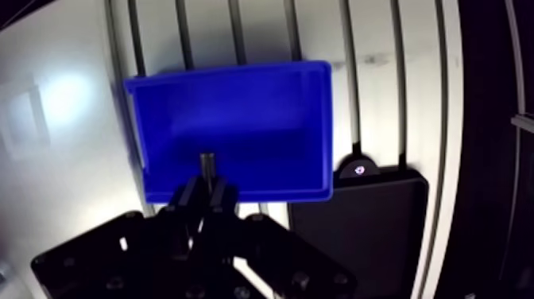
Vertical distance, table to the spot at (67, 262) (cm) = 20.2
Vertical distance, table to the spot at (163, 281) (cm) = 20.7
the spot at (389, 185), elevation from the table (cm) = 1.9
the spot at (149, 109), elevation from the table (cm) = 1.8
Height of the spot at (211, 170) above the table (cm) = 11.8
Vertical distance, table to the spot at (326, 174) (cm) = 6.6
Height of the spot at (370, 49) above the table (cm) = 0.0
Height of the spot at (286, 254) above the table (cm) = 18.6
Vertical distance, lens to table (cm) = 27.6
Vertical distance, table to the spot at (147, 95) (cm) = 2.0
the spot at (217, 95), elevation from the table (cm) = 0.0
